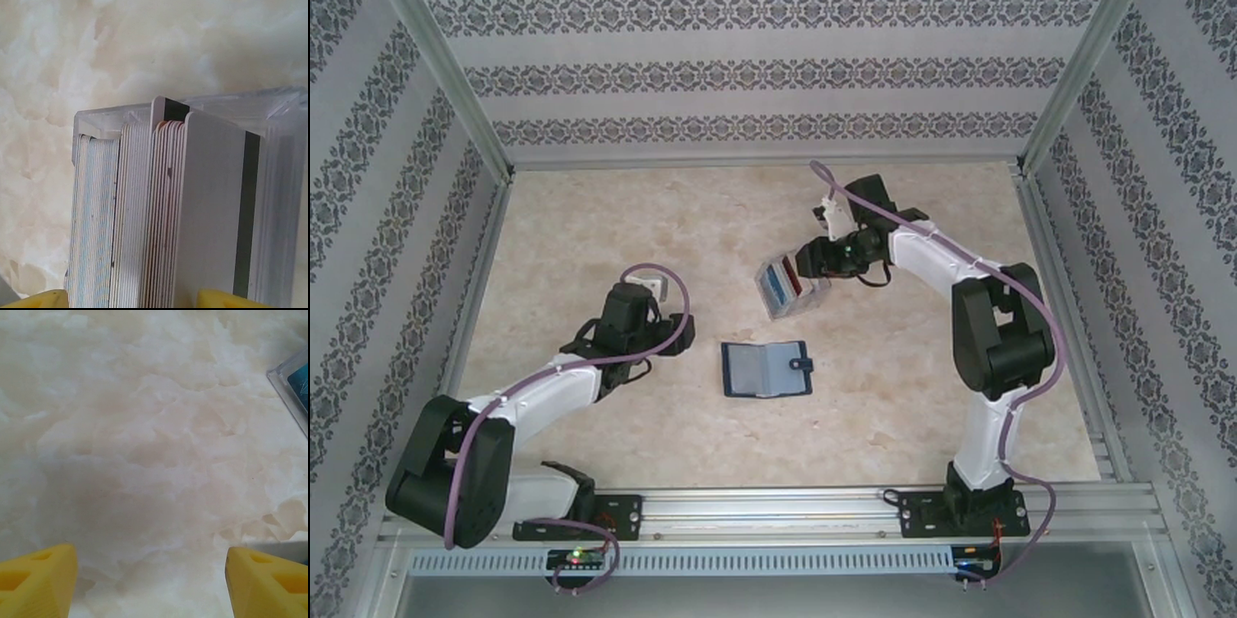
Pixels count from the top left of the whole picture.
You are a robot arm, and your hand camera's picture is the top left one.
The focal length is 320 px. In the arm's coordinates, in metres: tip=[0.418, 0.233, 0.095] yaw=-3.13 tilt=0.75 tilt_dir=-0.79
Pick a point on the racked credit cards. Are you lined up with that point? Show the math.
Racked credit cards: at (196, 230)
Going straight down, the gripper lands at: (140, 301)
Gap right in the image ≈ 0.015 m
Gap up in the image ≈ 0.022 m
Image right, in the arm's axes = (cos(yaw), sin(yaw)) = (cos(-3.13), sin(-3.13)) = (-1.000, -0.012)
Image up, in the arm's axes = (-sin(yaw), cos(yaw)) = (0.012, -1.000)
Move = gap right × image right + gap up × image up = 0.015 × (-1.000, -0.012) + 0.022 × (0.012, -1.000) = (-0.015, -0.022) m
Target = tip + move = (0.418, 0.233) + (-0.015, -0.022) = (0.403, 0.211) m
Distance to move = √((-0.015)² + (-0.022)²) = 0.027 m
Lined up (within 0.02 m)? 0.027 ≥ 0.02, so no
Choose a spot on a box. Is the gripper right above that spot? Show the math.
Box: at (282, 147)
Going straight down, the gripper lands at: (140, 301)
Gap right in the image ≈ 0.032 m
Gap up in the image ≈ 0.056 m
Image right, in the arm's axes = (cos(yaw), sin(yaw)) = (cos(-3.13), sin(-3.13)) = (-1.000, -0.012)
Image up, in the arm's axes = (-sin(yaw), cos(yaw)) = (0.012, -1.000)
Move = gap right × image right + gap up × image up = 0.032 × (-1.000, -0.012) + 0.056 × (0.012, -1.000) = (-0.031, -0.056) m
Target = tip + move = (0.418, 0.233) + (-0.031, -0.056) = (0.387, 0.177) m
Distance to move = √((-0.031)² + (-0.056)²) = 0.064 m
Lined up (within 0.02 m)? 0.064 ≥ 0.02, so no
